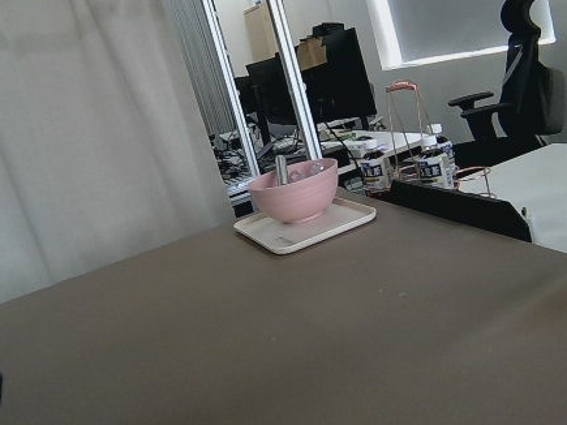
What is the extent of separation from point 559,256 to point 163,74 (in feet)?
4.69

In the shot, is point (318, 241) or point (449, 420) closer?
point (449, 420)

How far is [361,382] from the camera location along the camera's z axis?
0.63 m

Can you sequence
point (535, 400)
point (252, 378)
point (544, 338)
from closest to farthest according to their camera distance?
point (535, 400) → point (544, 338) → point (252, 378)

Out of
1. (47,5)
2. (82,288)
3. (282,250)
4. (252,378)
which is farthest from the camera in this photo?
(47,5)

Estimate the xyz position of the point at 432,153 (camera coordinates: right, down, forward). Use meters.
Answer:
(0.286, -0.115, 1.156)

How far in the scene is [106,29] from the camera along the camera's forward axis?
1.82 m

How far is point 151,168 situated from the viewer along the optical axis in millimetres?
1923

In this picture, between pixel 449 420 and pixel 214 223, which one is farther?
pixel 214 223

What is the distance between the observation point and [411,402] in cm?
57.5

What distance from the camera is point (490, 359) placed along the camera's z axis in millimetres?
605

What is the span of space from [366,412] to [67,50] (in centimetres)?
158.6

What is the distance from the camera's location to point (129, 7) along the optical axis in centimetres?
183.9

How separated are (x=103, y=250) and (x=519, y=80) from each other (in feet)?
6.75

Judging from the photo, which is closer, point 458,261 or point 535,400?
point 535,400

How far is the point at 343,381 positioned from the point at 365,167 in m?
0.73

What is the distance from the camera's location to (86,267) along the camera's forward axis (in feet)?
6.24

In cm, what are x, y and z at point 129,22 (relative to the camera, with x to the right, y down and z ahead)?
(-47.8, -58.9, 184.2)

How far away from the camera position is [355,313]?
780 millimetres

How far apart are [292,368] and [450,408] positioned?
20.1 centimetres

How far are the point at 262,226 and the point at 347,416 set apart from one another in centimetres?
73.8

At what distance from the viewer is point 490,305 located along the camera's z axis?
0.70 meters

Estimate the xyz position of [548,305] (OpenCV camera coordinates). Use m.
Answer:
(0.290, 0.102, 0.668)
